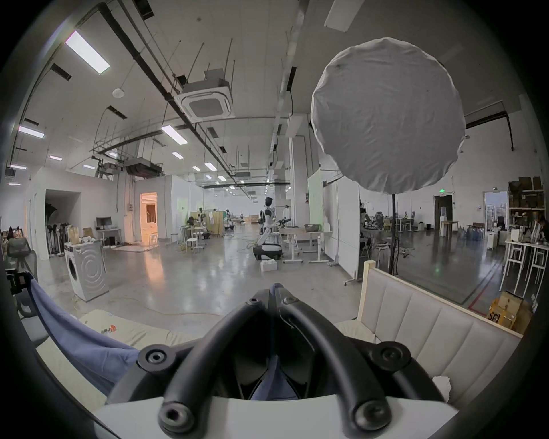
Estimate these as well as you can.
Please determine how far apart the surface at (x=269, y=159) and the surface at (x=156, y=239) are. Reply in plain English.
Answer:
Looks like 651 cm.
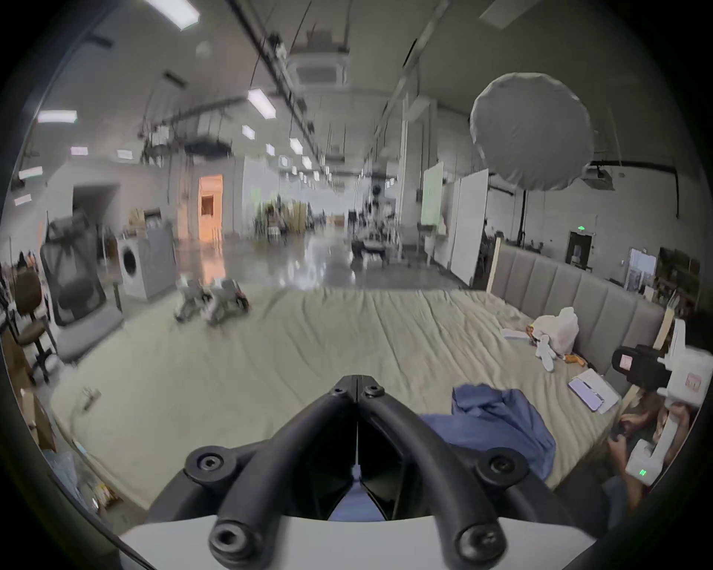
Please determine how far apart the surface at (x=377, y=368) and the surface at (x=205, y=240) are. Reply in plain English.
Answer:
Looks like 752 cm.
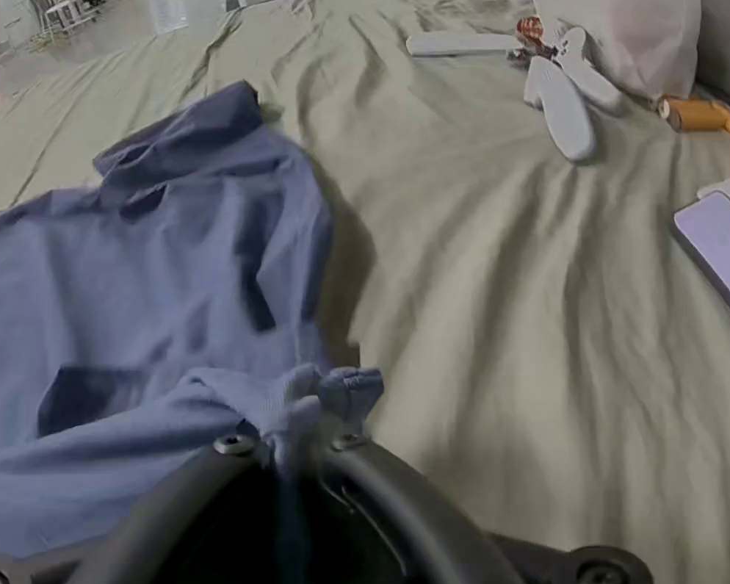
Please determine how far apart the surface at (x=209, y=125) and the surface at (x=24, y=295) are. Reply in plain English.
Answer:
Looks like 24 cm.
